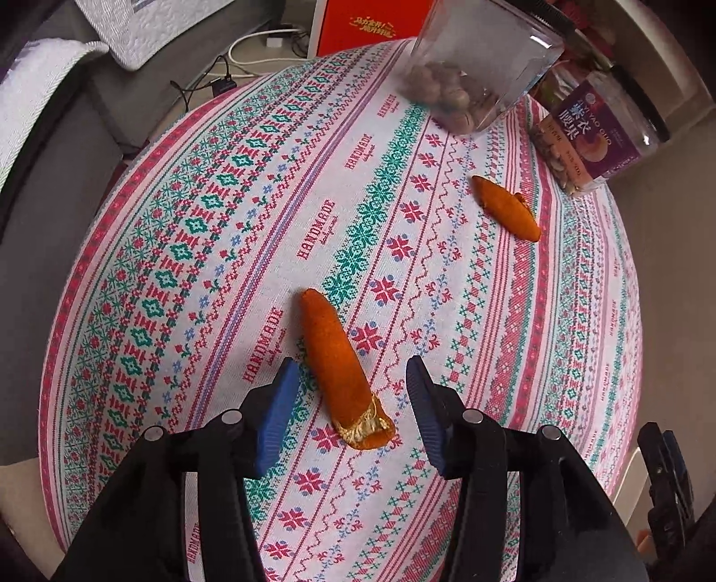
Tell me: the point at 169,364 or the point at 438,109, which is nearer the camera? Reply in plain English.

In the depth comparison of the point at 169,364 and the point at 438,109, the closer one is the point at 169,364.

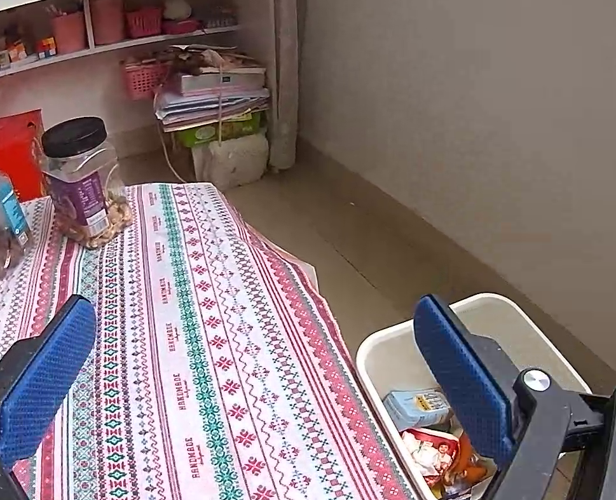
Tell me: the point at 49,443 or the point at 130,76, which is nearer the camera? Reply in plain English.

In the depth comparison of the point at 49,443 and the point at 130,76, the closer one is the point at 49,443.

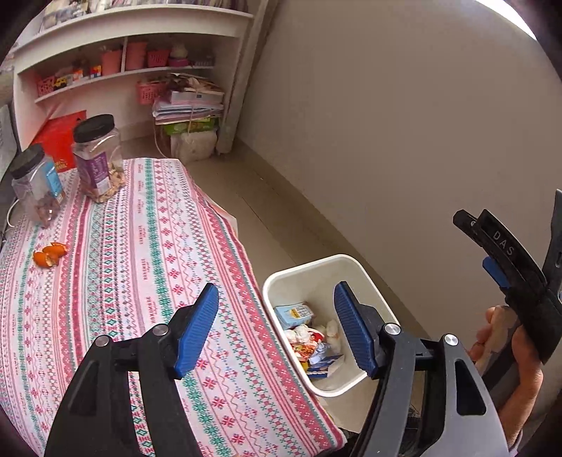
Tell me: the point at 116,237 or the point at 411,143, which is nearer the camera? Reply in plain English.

In the depth comparison of the point at 116,237 and the point at 411,143, the closer one is the point at 116,237.

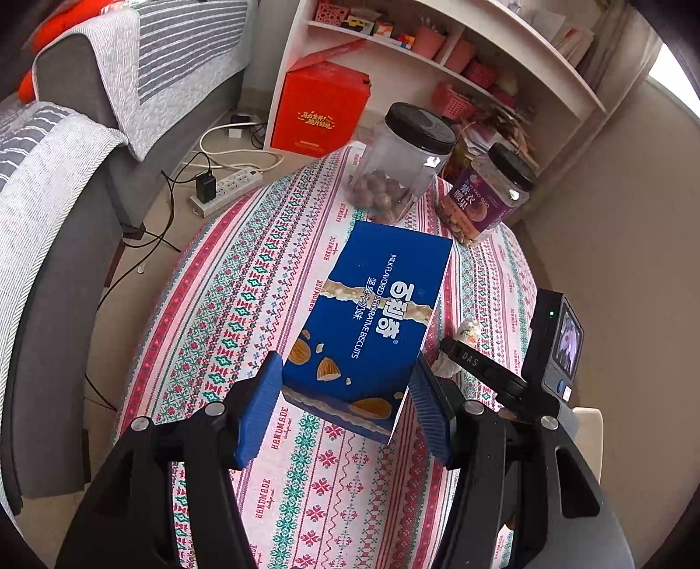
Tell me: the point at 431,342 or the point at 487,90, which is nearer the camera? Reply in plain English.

In the depth comparison of the point at 431,342 and the point at 487,90, the closer one is the point at 431,342.

